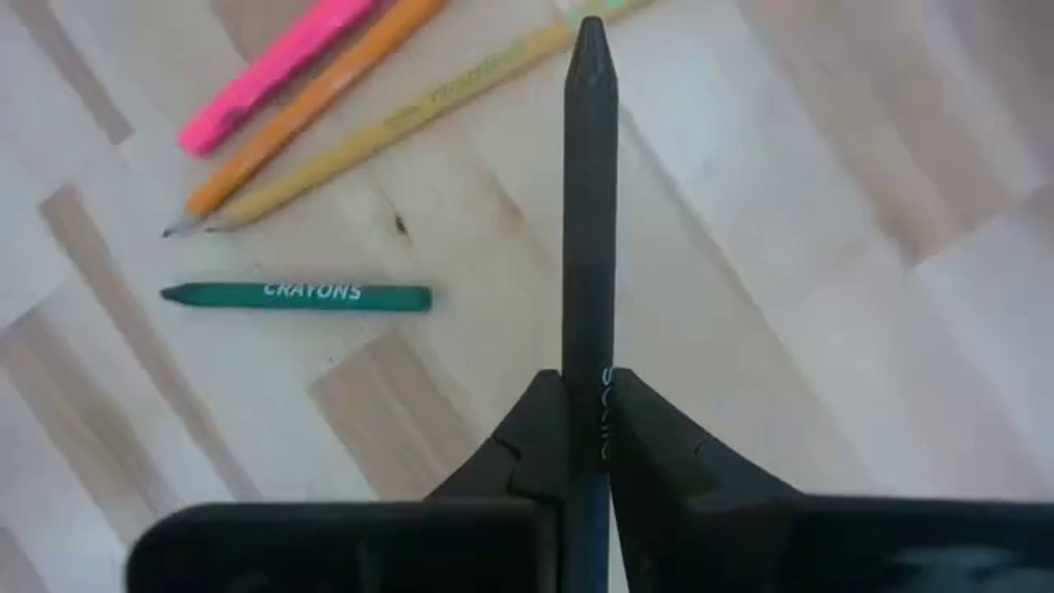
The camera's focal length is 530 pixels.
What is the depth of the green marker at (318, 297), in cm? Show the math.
Actual span: about 9.0 cm
Edge pixels: (162, 293), (432, 300)
Span in the image = sqrt((432 - 162)^2 + (300 - 293)^2) = 270 px
Depth = focal length * actual span / span in the image = 530 * 9.0 / 270 = 17.7 cm
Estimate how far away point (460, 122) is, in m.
0.163
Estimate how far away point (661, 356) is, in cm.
16.3
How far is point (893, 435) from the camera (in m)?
0.160
